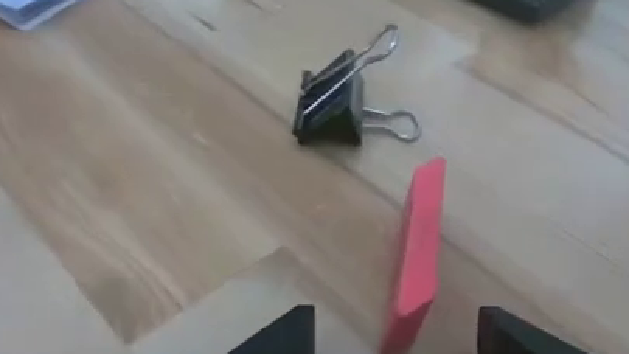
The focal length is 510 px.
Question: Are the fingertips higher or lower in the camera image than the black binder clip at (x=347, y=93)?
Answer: Lower

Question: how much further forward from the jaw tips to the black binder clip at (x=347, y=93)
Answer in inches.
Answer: 2.5 inches

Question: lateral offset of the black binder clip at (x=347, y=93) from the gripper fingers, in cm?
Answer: Left 1.1 centimetres

